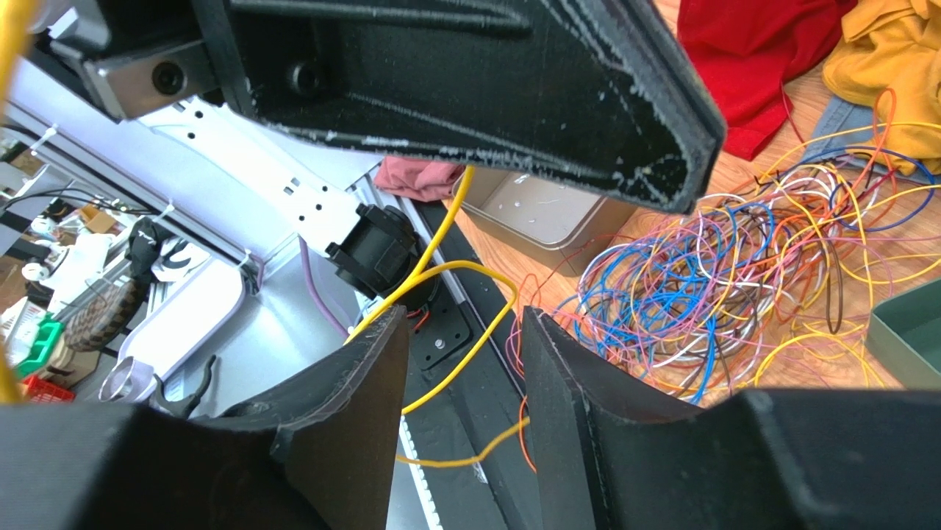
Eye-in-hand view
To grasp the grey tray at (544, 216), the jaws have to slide right.
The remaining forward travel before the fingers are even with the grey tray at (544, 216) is 308 mm.
